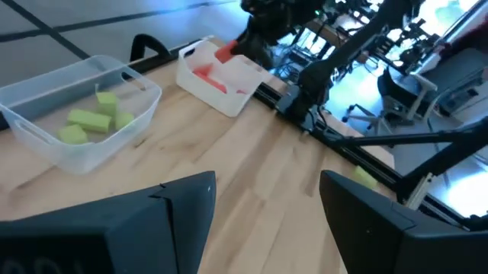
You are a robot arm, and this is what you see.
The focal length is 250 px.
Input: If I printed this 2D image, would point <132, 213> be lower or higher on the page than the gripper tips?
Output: Lower.
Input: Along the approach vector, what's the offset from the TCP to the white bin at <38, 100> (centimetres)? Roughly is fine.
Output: 28 centimetres.
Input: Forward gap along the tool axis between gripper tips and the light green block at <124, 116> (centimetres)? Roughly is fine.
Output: 36 centimetres.
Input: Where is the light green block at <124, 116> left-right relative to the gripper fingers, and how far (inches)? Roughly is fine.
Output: 10 inches left.
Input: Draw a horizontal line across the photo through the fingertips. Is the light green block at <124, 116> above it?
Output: Yes.
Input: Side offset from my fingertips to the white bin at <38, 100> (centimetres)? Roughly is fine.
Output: 34 centimetres left.
